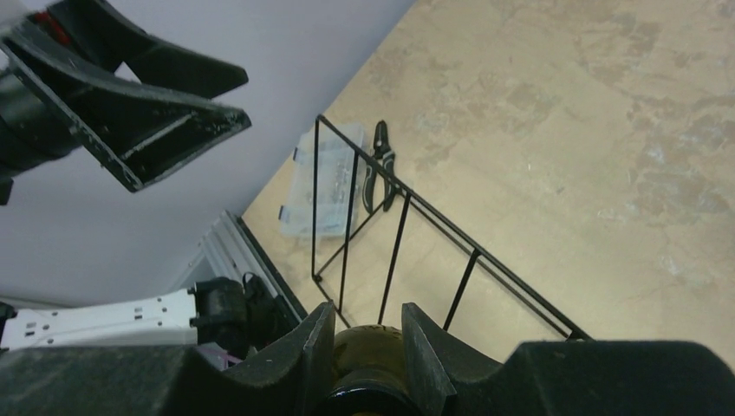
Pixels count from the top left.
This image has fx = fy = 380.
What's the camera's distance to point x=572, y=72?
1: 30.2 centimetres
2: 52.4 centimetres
2

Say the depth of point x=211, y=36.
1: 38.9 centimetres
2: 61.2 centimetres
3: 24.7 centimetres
2

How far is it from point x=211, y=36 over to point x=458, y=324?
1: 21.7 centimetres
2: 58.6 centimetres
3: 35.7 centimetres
2

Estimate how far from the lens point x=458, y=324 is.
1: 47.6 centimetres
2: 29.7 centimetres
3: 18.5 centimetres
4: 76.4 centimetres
1

